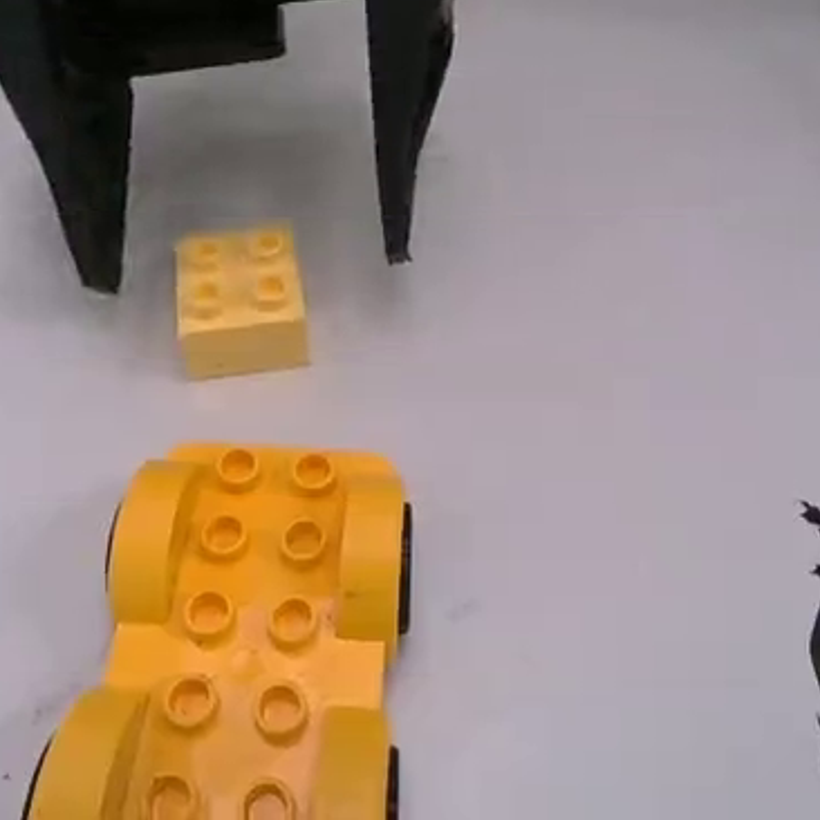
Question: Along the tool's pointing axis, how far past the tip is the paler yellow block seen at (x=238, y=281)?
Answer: 13.7 centimetres.

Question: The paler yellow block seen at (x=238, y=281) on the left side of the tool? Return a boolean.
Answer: True

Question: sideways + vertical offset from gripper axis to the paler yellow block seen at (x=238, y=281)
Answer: Left by 3.9 centimetres and down by 2.5 centimetres.

